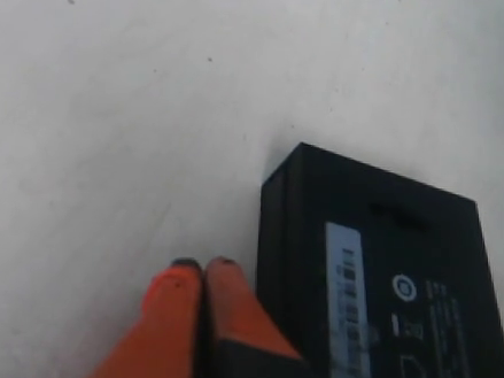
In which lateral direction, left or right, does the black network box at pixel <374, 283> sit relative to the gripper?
right
